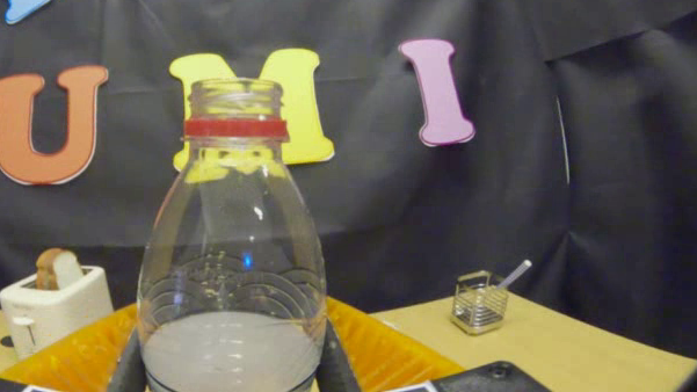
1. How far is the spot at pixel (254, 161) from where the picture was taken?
Around 9.7 cm.
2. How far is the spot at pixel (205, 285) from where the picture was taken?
Around 8.9 cm.
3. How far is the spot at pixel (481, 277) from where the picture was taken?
Around 69.1 cm.
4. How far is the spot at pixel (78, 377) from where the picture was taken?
Around 7.1 cm.
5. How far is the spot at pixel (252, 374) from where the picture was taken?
Around 9.1 cm.
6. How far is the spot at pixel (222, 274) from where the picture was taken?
Around 9.0 cm.
